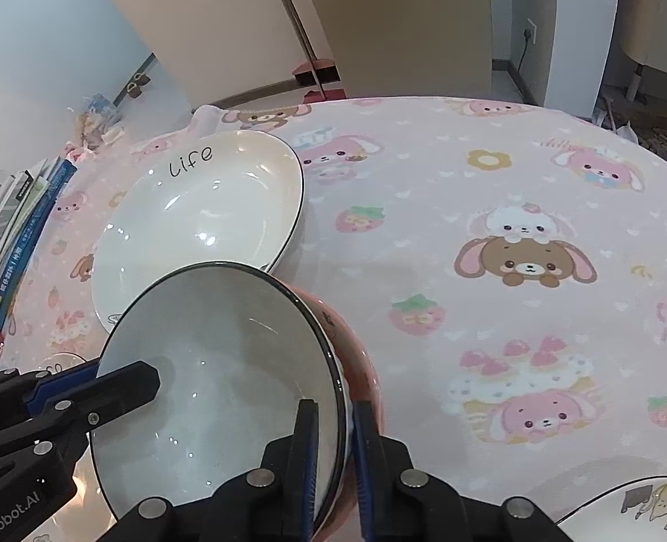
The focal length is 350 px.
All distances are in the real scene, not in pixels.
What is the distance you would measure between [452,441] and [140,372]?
15.9 centimetres

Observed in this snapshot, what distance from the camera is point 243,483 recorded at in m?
0.068

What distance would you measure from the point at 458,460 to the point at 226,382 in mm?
126

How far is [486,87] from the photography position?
1011 millimetres

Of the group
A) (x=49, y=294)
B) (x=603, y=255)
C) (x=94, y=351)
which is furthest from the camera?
(x=49, y=294)

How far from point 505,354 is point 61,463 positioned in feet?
0.692

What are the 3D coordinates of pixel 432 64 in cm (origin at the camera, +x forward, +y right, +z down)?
(97.0, 31.8, -68.8)

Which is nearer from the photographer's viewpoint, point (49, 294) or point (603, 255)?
point (603, 255)

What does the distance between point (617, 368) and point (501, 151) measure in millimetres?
182

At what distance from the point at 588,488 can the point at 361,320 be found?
0.570ft

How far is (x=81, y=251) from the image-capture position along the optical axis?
0.334 metres

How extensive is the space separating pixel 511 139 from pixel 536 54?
4.074 feet

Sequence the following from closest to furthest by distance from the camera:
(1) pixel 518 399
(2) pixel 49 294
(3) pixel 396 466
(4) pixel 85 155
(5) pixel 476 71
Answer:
(3) pixel 396 466
(1) pixel 518 399
(2) pixel 49 294
(5) pixel 476 71
(4) pixel 85 155

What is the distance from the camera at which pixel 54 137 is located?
72.23 inches

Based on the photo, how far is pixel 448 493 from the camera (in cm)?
6.5

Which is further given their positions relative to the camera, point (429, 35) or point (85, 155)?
point (85, 155)

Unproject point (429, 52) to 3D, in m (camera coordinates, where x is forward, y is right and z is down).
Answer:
(0.926, 0.300, -0.707)

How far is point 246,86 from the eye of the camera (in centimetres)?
158.1

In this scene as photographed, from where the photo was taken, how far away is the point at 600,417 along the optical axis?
144 mm

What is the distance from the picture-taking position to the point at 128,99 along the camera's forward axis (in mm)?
2434

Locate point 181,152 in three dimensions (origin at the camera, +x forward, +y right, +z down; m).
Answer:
(0.304, -0.145, -0.120)

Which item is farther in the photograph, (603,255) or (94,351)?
(94,351)

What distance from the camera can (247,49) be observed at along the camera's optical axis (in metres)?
1.369
